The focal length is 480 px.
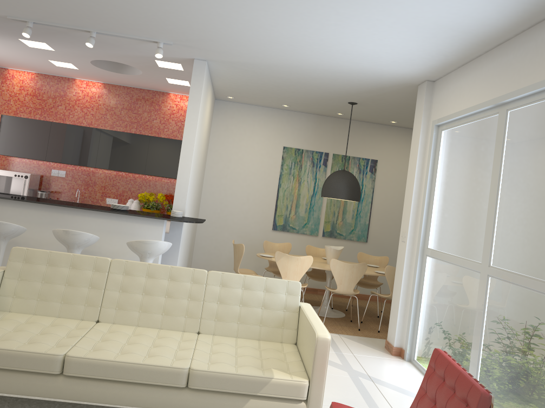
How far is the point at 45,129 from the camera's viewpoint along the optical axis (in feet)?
25.8

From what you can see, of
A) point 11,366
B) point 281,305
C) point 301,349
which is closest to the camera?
point 11,366

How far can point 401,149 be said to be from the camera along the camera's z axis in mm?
8693

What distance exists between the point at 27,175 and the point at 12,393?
216 inches

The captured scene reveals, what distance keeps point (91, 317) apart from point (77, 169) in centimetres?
511

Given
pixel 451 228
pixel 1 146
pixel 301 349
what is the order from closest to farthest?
pixel 301 349, pixel 451 228, pixel 1 146

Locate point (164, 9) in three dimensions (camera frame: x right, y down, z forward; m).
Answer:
(-1.01, -1.82, 4.38)

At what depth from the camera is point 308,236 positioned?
28.2ft

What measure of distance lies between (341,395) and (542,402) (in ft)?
5.13

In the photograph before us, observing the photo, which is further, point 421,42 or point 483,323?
point 421,42

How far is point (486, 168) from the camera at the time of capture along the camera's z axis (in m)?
4.24

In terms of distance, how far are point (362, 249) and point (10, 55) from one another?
656 centimetres

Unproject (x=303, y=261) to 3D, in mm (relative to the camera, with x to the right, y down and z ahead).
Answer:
(416, 755, 6387)

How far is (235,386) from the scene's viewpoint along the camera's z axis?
10.3ft

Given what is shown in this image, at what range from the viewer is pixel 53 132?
7.88m

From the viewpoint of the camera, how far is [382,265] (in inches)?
309

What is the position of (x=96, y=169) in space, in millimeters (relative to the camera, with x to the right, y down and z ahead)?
(-3054, -592, 8287)

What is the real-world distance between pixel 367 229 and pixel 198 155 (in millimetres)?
3538

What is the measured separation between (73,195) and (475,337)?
6.74m

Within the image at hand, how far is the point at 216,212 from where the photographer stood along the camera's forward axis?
8464 millimetres

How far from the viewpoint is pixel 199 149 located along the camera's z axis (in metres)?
6.70

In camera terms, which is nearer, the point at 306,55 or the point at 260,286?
the point at 260,286
